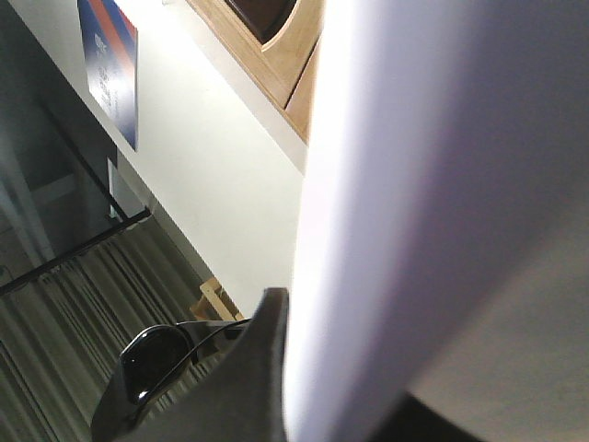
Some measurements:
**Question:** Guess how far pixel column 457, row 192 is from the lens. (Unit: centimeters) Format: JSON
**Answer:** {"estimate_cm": 6.8}

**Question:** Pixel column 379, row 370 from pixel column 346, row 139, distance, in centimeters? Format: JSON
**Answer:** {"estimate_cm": 4.1}

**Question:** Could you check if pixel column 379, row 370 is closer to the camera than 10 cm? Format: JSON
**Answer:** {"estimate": true}

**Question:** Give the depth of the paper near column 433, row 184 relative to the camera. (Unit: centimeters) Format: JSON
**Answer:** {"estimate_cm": 7.1}

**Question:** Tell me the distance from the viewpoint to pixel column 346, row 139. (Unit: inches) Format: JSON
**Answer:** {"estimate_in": 3.2}

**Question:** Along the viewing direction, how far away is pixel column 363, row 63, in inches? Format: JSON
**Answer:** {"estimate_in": 3.2}

